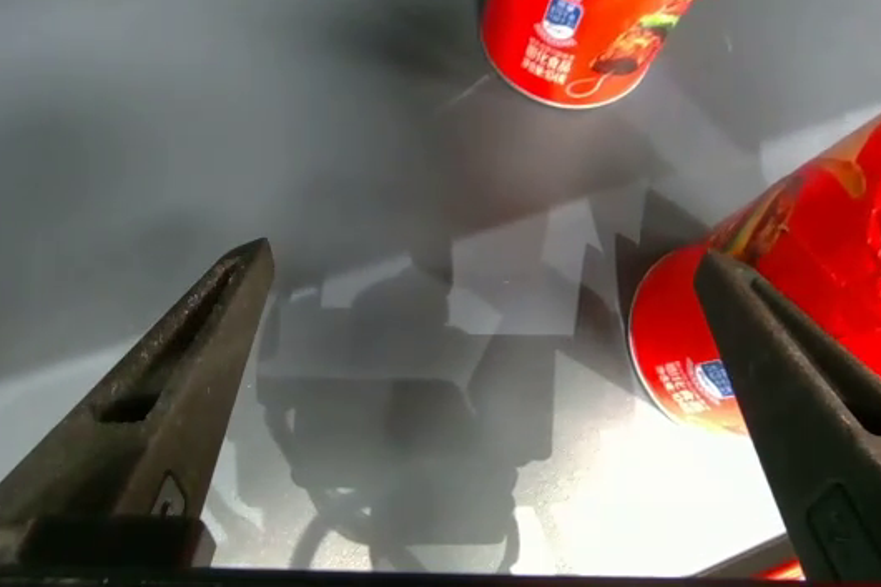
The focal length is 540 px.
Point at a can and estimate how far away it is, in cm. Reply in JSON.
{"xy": [570, 40], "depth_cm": 16.9}
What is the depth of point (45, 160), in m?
0.182
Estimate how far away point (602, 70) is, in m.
0.180
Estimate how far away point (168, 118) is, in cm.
18.8
